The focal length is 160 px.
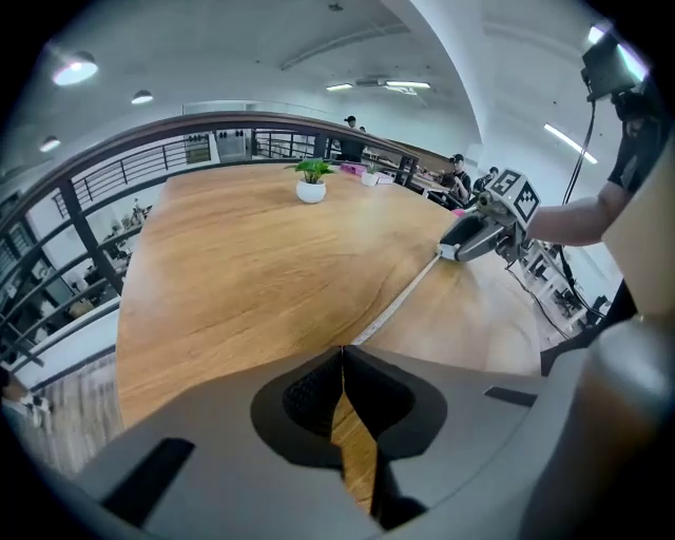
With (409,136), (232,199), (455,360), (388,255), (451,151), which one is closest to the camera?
(455,360)

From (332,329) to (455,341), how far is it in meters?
0.136

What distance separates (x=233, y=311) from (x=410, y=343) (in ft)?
0.543

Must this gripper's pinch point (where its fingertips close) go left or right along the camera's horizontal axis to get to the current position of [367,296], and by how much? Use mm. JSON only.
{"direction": "right", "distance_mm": 23}

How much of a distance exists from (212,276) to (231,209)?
17.1 centimetres

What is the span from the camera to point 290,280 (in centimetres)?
16.4

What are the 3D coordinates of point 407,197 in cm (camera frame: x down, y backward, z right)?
(-29.0, -58.6, 27.9)

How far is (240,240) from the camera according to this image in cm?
19.3

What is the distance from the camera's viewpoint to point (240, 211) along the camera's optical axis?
0.249 m

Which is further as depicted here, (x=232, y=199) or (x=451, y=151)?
(x=451, y=151)

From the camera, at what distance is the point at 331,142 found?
2.147 meters

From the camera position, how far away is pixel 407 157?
1323 mm

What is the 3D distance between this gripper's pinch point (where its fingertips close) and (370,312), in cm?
5.1

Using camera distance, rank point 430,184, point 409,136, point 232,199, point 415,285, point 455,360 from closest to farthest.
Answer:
1. point 455,360
2. point 415,285
3. point 232,199
4. point 430,184
5. point 409,136

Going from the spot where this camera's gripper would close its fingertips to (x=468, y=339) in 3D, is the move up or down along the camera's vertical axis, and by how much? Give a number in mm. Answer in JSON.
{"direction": "down", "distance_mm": 30}

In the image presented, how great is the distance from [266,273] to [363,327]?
0.115 m

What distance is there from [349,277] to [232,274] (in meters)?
0.130

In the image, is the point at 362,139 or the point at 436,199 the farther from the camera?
the point at 436,199

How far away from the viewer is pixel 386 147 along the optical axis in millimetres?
1063

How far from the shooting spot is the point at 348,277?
0.605 ft

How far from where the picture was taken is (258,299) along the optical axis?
5.47 inches

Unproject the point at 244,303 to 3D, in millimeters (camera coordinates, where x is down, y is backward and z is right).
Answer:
(32, -132, -87)

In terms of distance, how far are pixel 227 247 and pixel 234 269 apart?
0.046 metres

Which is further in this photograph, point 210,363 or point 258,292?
point 258,292

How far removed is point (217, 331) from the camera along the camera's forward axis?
107 mm

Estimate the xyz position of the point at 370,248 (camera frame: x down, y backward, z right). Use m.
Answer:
(-0.031, -0.240, 0.049)

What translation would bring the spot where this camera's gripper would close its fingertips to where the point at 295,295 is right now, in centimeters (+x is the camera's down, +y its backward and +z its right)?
(-2.7, -4.1, -5.0)
